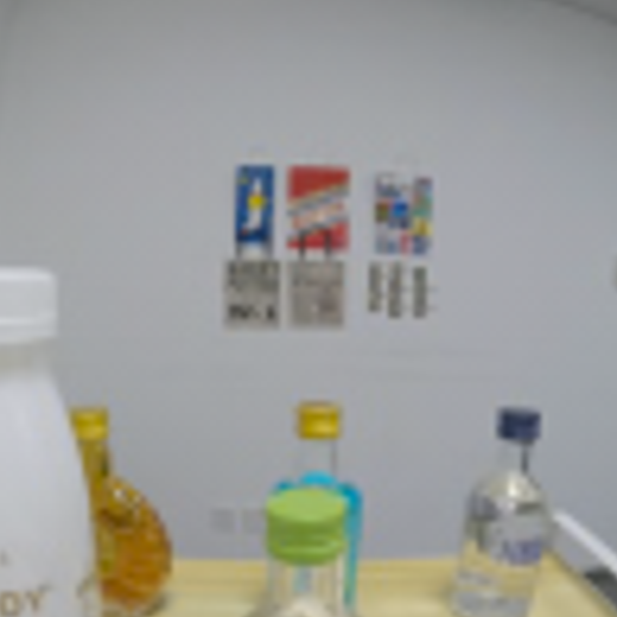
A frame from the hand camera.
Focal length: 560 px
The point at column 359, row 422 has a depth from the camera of 1.95 m.
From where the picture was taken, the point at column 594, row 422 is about 2.03 m away.
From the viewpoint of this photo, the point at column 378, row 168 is 1.94 m away.
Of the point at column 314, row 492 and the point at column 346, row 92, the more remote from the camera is the point at column 346, row 92.
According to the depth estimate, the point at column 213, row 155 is 1.89 m from the camera.
